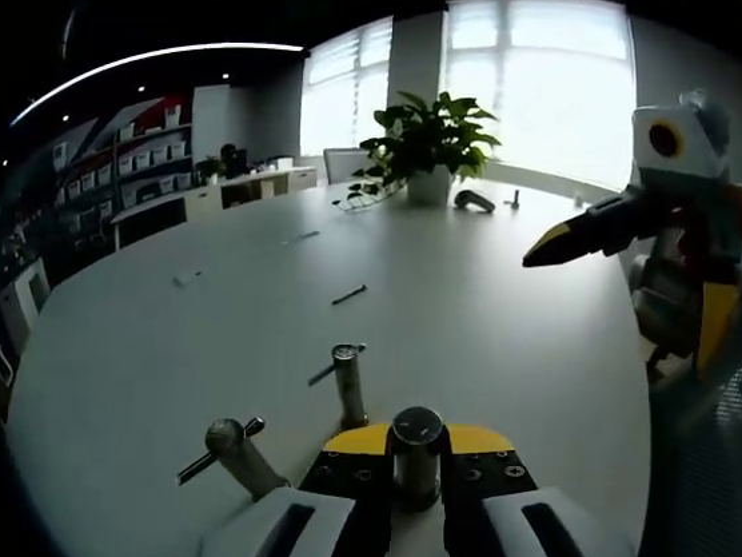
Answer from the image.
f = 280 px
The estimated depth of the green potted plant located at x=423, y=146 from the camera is 71cm.
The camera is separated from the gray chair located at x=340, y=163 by 152cm.
